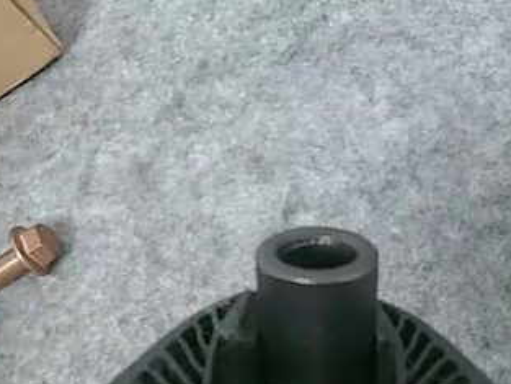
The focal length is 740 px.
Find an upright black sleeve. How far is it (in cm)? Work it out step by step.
Location: (315, 378)
Opposite edges: (260, 351), (374, 351)
Size in the image = 374 - 260 = 114 px
Physical size: about 1.9 cm
Depth = focal length * physical size / size in the image = 740 * 1.9 / 114 = 12.3 cm
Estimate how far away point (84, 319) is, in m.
0.263
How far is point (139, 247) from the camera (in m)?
0.271
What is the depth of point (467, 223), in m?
0.246
